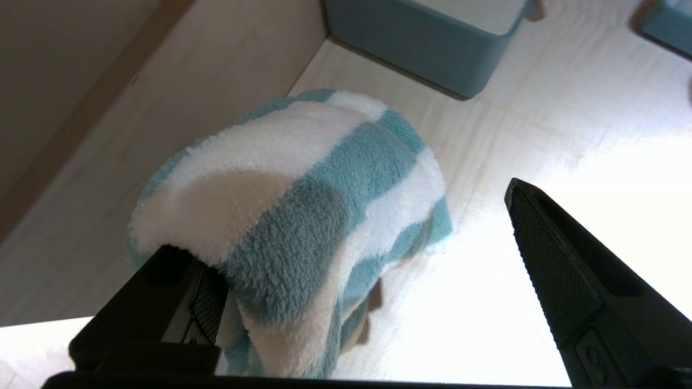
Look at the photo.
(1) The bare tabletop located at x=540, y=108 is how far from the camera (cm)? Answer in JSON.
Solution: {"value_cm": 32.8}
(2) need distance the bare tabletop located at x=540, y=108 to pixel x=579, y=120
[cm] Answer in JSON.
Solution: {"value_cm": 3.6}
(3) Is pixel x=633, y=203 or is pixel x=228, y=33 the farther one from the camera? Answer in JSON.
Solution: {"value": "pixel x=633, y=203"}
